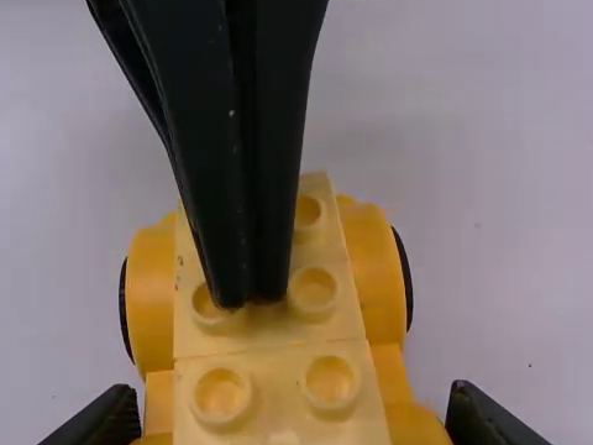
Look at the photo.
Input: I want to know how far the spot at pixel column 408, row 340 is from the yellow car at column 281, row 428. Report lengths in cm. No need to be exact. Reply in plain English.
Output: A string stretched from the spot at pixel column 408, row 340 to the yellow car at column 281, row 428 would measure 5 cm.
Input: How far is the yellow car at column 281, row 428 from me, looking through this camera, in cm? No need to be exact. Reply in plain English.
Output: The picture puts the yellow car at column 281, row 428 at a depth of 7 cm.
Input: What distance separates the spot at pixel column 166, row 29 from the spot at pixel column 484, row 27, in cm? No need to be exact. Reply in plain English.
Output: The distance separating the spot at pixel column 166, row 29 and the spot at pixel column 484, row 27 is roughly 18 cm.
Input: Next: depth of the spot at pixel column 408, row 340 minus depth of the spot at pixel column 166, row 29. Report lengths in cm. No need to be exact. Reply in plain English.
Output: The front-to-back separation from the spot at pixel column 166, row 29 back to the spot at pixel column 408, row 340 is 6 cm.
